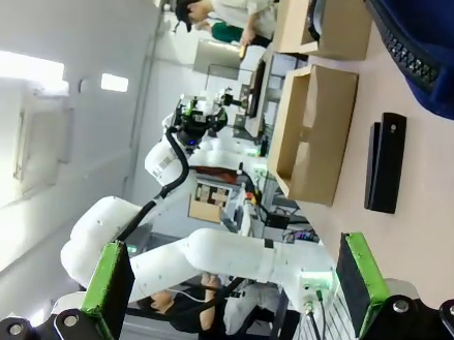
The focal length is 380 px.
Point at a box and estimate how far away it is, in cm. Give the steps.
Location: (310, 132)
Opposite edges: (297, 199), (324, 68)
Apparent size = √((324 - 297)² + (199 - 68)²) = 134 px
Actual size ≈ 23.2 cm
Distance = focal length · actual size / apparent size = 380 · 23.2 / 134 = 65.8 cm
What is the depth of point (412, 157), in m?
0.40
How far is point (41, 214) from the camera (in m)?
3.29
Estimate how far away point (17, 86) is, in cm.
245.6
